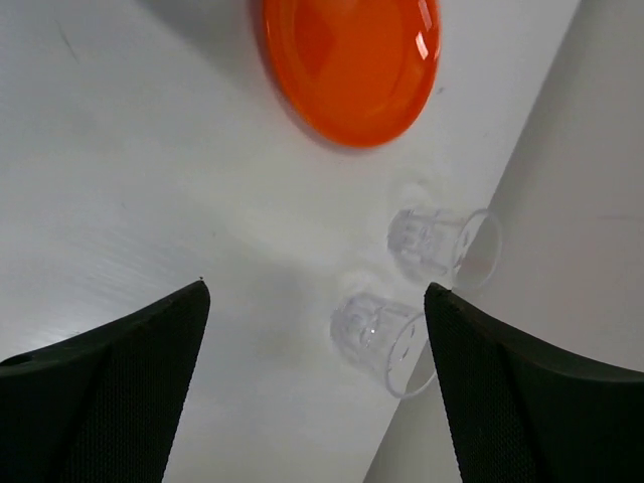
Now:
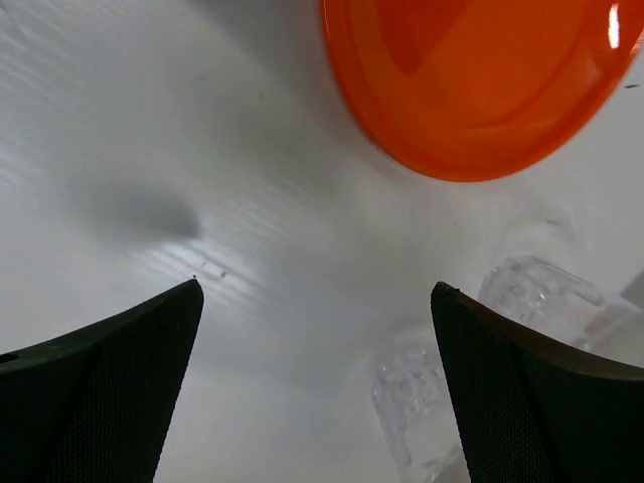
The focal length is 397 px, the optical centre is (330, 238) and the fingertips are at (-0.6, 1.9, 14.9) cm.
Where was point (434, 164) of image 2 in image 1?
[344, 134]
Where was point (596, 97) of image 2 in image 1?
[425, 85]
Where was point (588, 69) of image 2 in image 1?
[416, 69]
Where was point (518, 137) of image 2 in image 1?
[390, 113]
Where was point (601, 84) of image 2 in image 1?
[426, 77]
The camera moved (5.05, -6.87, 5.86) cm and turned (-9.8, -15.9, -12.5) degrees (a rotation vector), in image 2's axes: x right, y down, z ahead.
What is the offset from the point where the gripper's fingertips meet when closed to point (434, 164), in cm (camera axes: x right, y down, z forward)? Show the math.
Match in image 1: (344, 134)
Lens distortion: small
With the camera's turn undone = (344, 134) rotated by (9.8, 15.9, 12.5) degrees = (496, 68)
Parallax in y = 68 - 164 = -96 px
Pixels from centre = 68 - 238 = -170 px
Depth = (focal length * move down - pixels from centre * move ahead) / parallax = (397 * (-6.87) - (-170) * 5.86) / (-96) = (-2727.39 - (-996.2)) / (-96) = -1731.19 / (-96) = 18.0 cm
Right of the camera = (x - centre x) * depth / focal length = (434 - 330) * 18.0 / 397 = 4.7 cm
Down from the camera = (y - centre y) * depth / focal length = (164 - 238) * 18.0 / 397 = -3.4 cm
Offset = (right, down, depth) - fingertips = (4.7, -3.4, 18.0) - (-0.6, 1.9, 14.9) = (5.3, -5.3, 3.1) cm
Between the fingers? no
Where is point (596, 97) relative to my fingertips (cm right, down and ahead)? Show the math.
Match in image 1: (425, 85)
Lens distortion: small
With the camera's turn undone = (425, 85) rotated by (9.8, 15.9, 12.5) degrees = (617, 17)
Parallax in y = 17 - 97 = -80 px
Pixels from centre = 17 - 238 = -221 px
Depth = (focal length * move down - pixels from centre * move ahead) / parallax = (397 * (-6.87) - (-221) * 5.86) / (-80) = (-2727.39 - (-1295.06)) / (-80) = -1432.33 / (-80) = 17.9 cm
Right of the camera ≈ 12.2 cm
Down from the camera ≈ -6.5 cm
Offset = (right, down, depth) - fingertips = (12.2, -6.5, 17.9) - (-0.6, 1.9, 14.9) = (12.8, -8.4, 3.0) cm
Between the fingers? no
